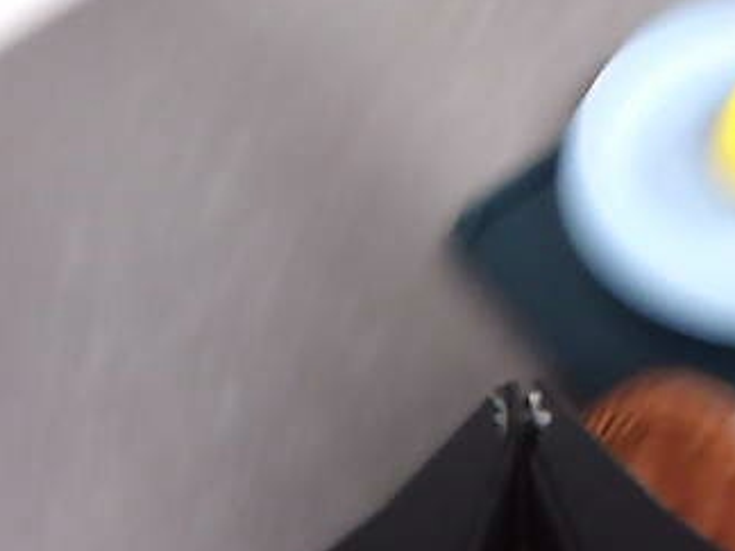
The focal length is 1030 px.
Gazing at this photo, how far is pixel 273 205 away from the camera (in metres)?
0.579

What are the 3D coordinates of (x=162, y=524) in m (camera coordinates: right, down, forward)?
(-0.093, 0.115, 0.507)

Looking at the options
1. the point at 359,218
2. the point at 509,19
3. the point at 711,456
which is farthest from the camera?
the point at 509,19

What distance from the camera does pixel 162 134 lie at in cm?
63.2

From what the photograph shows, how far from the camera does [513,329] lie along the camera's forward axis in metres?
0.490

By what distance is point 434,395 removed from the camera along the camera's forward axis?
491 millimetres

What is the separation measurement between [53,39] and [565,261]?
0.394 metres

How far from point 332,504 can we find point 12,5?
414mm

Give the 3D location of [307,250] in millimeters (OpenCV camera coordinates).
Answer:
(-31, -13, 557)

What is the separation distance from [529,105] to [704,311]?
16.4 cm

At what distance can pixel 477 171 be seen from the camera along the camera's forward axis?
54.6cm

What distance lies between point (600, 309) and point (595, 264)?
0.025 metres

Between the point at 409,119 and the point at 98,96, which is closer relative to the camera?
the point at 409,119

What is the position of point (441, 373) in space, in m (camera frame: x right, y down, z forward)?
(0.035, 0.047, 0.496)

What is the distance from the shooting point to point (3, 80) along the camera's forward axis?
0.698 m

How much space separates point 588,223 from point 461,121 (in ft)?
0.379

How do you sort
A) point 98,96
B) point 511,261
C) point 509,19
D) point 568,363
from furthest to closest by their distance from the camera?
point 98,96 → point 509,19 → point 511,261 → point 568,363

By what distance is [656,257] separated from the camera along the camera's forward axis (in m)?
0.473

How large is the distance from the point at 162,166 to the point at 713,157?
0.315 m

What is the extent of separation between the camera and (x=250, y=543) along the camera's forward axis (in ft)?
1.600

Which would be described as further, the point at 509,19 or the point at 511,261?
the point at 509,19

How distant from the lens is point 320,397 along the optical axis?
0.511 metres

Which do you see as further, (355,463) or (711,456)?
(355,463)
